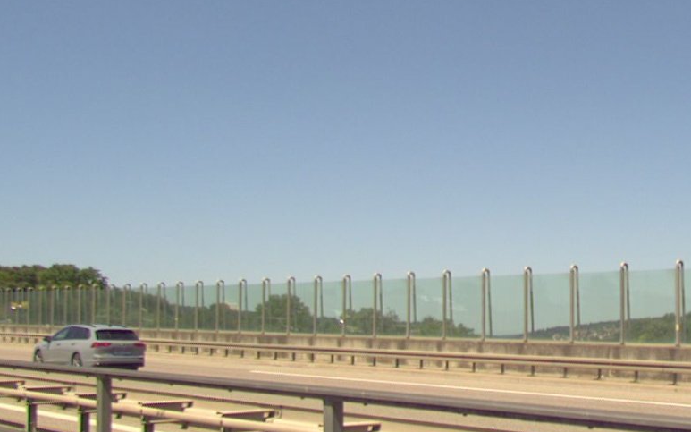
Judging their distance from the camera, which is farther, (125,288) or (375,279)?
(125,288)

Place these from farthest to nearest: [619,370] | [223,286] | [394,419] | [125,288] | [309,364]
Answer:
[125,288], [223,286], [309,364], [619,370], [394,419]

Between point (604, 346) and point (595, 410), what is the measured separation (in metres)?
10.3

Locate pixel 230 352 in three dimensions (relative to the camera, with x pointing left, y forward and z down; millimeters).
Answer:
(5088, 41714, 6047)

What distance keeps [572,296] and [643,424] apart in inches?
555

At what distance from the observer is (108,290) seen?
180 feet

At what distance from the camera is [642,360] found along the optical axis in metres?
25.7

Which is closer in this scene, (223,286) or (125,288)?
(223,286)

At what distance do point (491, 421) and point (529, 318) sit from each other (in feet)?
51.3

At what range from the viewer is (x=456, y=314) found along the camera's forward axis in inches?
1283

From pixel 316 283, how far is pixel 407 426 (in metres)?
25.6

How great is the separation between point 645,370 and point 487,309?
7.94 meters

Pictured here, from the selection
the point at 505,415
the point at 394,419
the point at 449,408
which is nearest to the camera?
the point at 394,419

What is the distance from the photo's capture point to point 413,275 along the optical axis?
3460 centimetres

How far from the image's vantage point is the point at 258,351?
40015mm

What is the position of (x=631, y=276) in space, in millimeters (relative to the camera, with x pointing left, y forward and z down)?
(-8716, 26335, 1750)

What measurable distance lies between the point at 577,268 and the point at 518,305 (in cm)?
264

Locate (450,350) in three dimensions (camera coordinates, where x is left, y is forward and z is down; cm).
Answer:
(-380, 3230, 476)

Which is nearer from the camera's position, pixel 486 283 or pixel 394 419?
pixel 394 419

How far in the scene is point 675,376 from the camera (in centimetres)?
2477

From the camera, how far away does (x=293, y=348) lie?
39939 mm

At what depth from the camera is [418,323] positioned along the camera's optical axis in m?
34.2

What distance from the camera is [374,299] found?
118 ft
